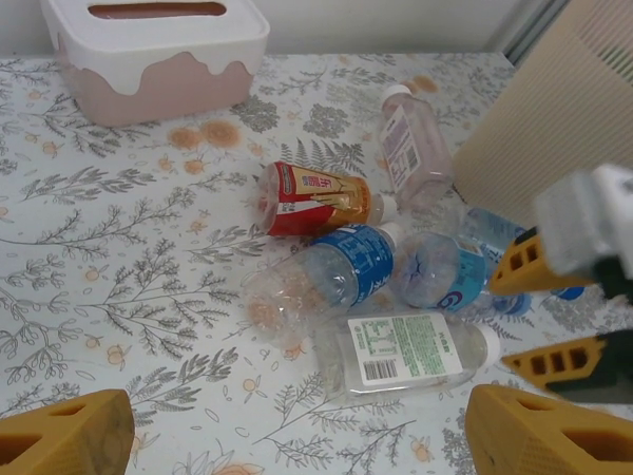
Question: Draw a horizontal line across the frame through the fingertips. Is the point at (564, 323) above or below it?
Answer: Above

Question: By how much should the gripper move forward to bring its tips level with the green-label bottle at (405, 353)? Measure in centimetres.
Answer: ~19cm

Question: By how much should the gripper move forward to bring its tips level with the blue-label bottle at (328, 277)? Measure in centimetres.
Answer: ~21cm

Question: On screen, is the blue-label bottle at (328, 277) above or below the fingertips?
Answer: Above

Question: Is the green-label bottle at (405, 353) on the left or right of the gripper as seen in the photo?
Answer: Right

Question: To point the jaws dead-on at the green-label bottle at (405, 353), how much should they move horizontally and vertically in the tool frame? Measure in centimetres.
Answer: Right 9cm, down 14cm

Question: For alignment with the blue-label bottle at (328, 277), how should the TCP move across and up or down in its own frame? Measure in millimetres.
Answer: Right 24mm, down 80mm

